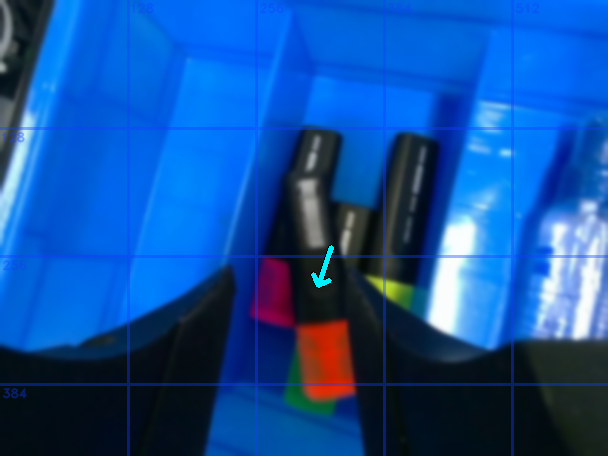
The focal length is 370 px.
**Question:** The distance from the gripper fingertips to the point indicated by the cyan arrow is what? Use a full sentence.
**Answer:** The distance separating the point indicated by the cyan arrow from the fingertips is 0.029 m.

